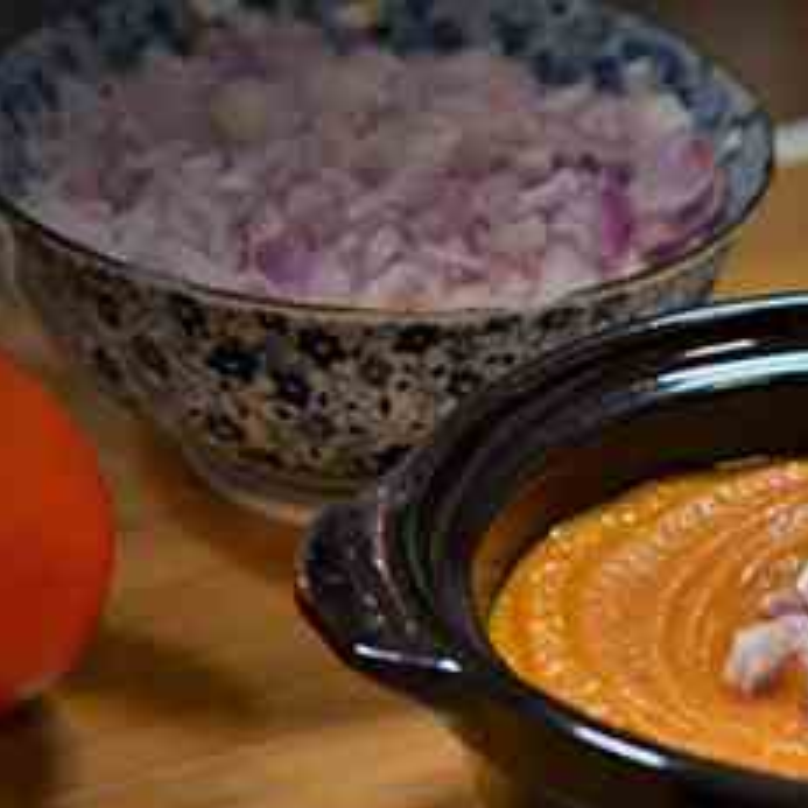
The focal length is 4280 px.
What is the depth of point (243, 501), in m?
0.823
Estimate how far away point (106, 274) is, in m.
0.767
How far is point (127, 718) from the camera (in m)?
0.757
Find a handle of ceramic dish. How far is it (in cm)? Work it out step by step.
Position in the image: (372, 599)
Edges: (323, 512), (424, 697)
Apparent size = sqrt((424 - 323)^2 + (697 - 512)^2) = 211 px
True size: about 3.3 cm
Distance = focal length * true size / apparent size = 4280 * 3.3 / 211 = 66.9 cm
